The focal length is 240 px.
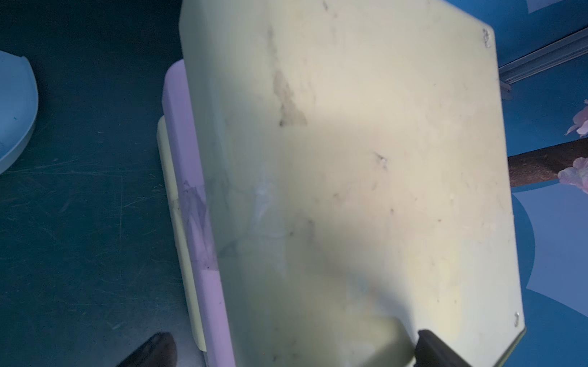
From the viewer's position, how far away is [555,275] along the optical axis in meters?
0.539

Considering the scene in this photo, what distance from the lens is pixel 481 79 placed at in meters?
0.145

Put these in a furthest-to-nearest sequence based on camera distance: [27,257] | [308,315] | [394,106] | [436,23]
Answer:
[27,257] > [436,23] > [394,106] > [308,315]

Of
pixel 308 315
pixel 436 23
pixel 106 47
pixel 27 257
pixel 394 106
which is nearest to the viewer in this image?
pixel 308 315

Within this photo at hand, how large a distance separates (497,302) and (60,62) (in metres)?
0.377

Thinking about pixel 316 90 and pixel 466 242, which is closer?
pixel 316 90

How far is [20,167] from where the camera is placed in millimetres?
198

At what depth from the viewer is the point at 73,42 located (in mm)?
225

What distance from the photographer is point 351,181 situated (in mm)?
86

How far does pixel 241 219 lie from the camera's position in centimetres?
7.5

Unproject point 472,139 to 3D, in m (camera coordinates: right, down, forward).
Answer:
(0.101, -0.023, 0.136)

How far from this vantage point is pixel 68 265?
8.15 inches

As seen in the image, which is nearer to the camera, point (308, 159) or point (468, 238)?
point (308, 159)

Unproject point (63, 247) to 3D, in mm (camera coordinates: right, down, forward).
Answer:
(-195, 50, 207)

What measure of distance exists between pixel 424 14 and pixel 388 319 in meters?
0.131

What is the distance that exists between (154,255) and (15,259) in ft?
0.311

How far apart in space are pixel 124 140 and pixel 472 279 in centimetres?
29.6

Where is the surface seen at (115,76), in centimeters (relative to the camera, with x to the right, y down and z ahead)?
(-17.5, -9.8, 24.0)

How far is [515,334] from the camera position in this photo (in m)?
0.153

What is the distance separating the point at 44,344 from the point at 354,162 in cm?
27.7

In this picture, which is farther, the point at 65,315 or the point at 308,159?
the point at 65,315

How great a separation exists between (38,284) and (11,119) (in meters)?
0.126

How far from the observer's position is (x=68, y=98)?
219 millimetres
